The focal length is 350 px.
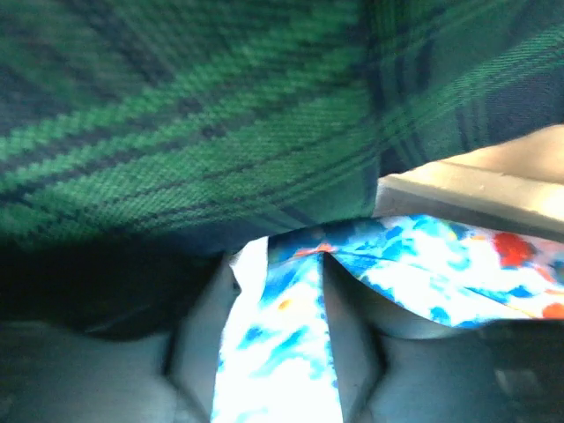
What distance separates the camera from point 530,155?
185mm

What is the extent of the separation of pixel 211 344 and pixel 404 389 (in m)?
0.067

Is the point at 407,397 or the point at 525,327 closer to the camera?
the point at 525,327

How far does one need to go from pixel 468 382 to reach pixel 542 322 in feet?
0.044

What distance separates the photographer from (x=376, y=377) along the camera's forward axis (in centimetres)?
7.0

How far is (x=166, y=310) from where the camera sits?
0.086 metres

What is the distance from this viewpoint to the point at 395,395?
0.202 ft

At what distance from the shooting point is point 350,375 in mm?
96

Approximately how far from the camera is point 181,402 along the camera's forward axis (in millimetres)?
77

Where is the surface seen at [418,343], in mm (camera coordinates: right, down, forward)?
(20, 19, 51)

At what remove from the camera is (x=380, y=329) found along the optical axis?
0.233 feet

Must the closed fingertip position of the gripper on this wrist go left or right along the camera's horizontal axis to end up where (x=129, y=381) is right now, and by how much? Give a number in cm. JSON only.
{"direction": "left", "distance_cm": 2.2}

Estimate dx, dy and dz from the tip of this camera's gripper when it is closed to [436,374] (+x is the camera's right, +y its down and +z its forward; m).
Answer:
(0.025, 0.003, -0.099)

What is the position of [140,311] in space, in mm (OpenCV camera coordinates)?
(-35, 25, 86)

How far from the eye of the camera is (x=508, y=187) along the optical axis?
0.183 meters

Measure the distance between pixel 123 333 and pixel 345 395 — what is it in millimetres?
70

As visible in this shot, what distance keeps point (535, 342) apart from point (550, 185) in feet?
0.593

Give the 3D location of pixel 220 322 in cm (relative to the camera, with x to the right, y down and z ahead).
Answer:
(-2.2, 4.1, 12.6)

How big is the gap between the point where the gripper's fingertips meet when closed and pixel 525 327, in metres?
0.118

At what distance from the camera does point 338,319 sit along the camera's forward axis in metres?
0.112

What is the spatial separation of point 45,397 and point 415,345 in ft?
0.157
